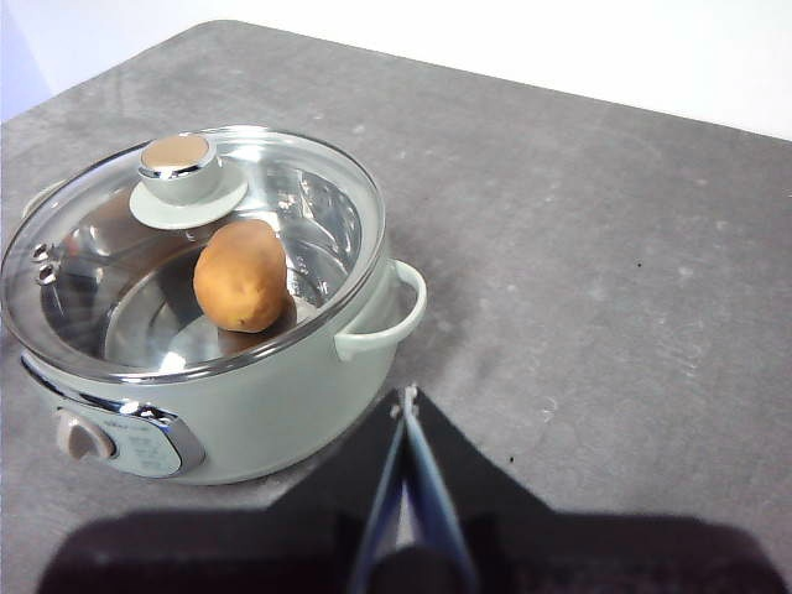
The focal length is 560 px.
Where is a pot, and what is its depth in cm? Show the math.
Pixel: (171, 396)
Edges: (31, 387), (384, 226)
Span in pixels = √((384 - 31)² + (387 - 226)²) = 388 px
Actual span ≈ 22.2 cm
Depth = focal length × actual span / span in pixels = 560 × 22.2 / 388 = 32.0 cm
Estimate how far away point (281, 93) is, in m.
0.77
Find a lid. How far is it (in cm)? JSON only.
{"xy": [97, 293], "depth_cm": 41.0}
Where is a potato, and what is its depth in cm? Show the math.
Pixel: (240, 269)
Edges: (239, 222), (239, 331)
Span in pixels = 331 - 222 = 109 px
Actual span ≈ 8.2 cm
Depth = focal length × actual span / span in pixels = 560 × 8.2 / 109 = 42.1 cm
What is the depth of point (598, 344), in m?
0.46
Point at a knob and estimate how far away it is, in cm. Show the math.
Pixel: (81, 438)
Edges: (57, 427), (111, 454)
Span in pixels = √((111 - 57)² + (454 - 427)²) = 60 px
Actual span ≈ 3.3 cm
Depth = focal length × actual span / span in pixels = 560 × 3.3 / 60 = 30.8 cm
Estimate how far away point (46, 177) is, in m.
0.65
